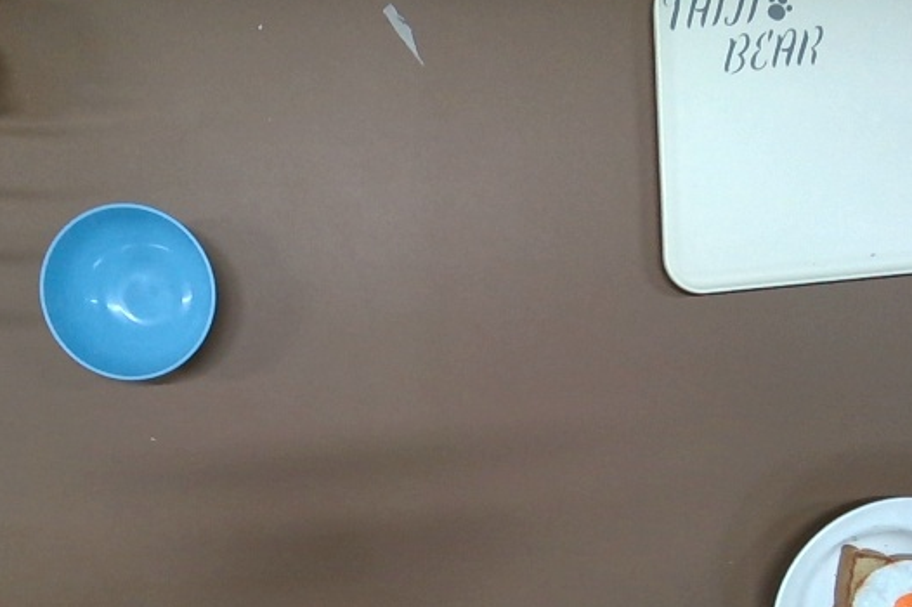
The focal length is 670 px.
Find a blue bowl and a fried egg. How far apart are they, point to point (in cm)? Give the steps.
Blue bowl: pixel (125, 278), depth ≈ 54.8 cm
Fried egg: pixel (888, 600), depth ≈ 58.2 cm
Gap in the image plane ≈ 70.8 cm
Depth gap = 58.2 - 54.8 = 3.4 cm
Straight-line distance = √(gap in the image plane² + depth gap²) = √(70.8² + 3.4²) = 70.9 cm
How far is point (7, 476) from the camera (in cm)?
57.9
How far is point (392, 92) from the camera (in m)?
0.546
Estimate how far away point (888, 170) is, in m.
0.561
